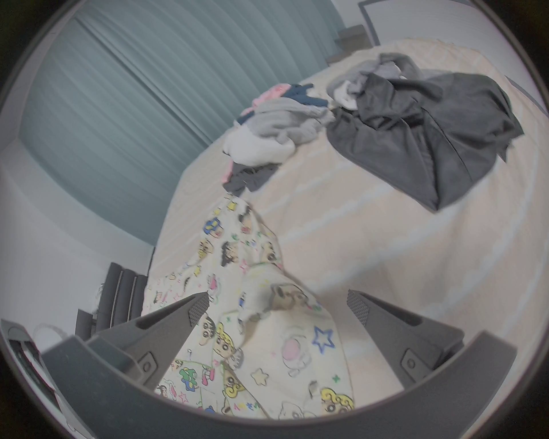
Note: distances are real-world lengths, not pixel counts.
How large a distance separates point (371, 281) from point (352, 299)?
0.074 metres

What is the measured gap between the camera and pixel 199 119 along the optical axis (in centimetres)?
100.4

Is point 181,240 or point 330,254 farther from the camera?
point 181,240

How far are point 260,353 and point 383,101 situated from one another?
0.449m

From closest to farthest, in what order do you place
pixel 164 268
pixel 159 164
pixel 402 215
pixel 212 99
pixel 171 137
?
pixel 402 215, pixel 164 268, pixel 212 99, pixel 171 137, pixel 159 164

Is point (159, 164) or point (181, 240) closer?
point (181, 240)

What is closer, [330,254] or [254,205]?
[330,254]

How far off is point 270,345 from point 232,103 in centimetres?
145.4

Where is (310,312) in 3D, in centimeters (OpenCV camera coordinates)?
(4.1, 10.3, 14.8)

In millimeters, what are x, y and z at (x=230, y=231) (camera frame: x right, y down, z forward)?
(-80, 21, 262)

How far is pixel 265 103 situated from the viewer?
1.026 ft

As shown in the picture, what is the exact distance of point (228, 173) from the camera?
1.318 feet

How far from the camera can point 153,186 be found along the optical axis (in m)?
1.275

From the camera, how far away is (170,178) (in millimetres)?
1296

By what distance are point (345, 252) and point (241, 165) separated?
273mm

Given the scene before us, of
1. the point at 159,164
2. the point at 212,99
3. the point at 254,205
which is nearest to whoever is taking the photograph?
the point at 254,205

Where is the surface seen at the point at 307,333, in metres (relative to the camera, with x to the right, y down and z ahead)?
(0.036, 0.123, 0.135)

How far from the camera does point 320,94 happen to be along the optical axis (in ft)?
1.156

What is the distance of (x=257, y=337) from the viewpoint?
0.160 m

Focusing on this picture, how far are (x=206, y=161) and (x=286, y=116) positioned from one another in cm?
64.3

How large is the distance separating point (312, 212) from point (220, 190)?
324 millimetres

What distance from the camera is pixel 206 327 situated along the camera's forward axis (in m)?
0.193

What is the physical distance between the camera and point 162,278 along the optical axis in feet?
1.181
